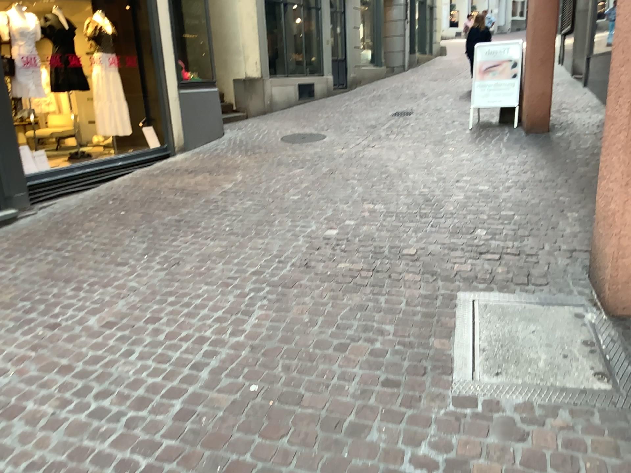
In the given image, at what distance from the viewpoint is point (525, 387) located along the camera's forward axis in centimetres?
222

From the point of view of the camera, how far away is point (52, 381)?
2.55 metres

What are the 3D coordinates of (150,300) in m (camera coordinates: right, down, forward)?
(-1.02, 0.41, 3.34)

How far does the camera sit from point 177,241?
4.38 metres

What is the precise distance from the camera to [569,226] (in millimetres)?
3861

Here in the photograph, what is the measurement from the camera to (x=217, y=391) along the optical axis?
2361 millimetres

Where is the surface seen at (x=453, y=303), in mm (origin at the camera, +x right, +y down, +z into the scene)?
(816, 377, 2979)

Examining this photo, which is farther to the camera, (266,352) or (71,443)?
(266,352)

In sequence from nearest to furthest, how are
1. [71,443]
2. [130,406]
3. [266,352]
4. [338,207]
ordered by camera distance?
[71,443] → [130,406] → [266,352] → [338,207]

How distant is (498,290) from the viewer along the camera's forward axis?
3.07 m

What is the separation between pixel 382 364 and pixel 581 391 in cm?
84

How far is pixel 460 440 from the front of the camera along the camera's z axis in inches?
76.4

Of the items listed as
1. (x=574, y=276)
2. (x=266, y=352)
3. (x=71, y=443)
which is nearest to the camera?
(x=71, y=443)

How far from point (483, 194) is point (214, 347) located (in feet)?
9.97

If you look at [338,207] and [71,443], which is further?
[338,207]

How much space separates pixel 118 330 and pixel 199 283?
0.68m

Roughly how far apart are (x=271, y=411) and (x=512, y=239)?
7.70 feet

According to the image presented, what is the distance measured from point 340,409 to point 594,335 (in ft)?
4.37

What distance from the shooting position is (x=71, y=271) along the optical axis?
12.8 ft

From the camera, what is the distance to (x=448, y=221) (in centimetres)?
418

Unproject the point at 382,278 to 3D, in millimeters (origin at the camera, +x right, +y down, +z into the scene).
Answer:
(460, 267, 3352)

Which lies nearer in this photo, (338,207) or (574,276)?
(574,276)

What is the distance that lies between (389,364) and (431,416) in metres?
0.40
